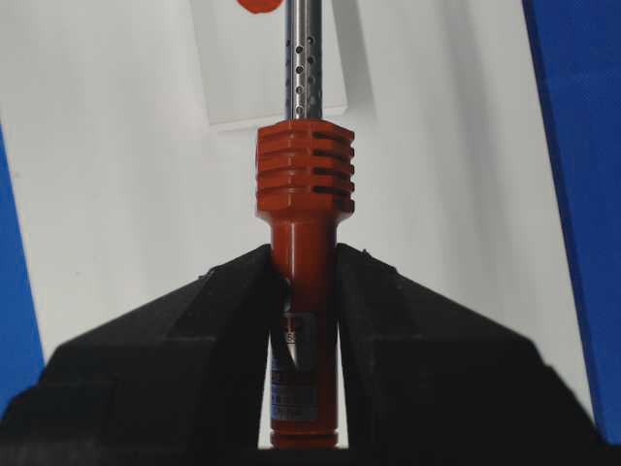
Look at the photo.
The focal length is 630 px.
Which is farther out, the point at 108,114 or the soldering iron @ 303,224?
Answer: point at 108,114
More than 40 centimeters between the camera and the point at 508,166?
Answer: no
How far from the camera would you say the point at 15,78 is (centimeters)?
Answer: 25.4
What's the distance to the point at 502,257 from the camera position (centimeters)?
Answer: 25.6
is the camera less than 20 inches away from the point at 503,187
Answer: yes
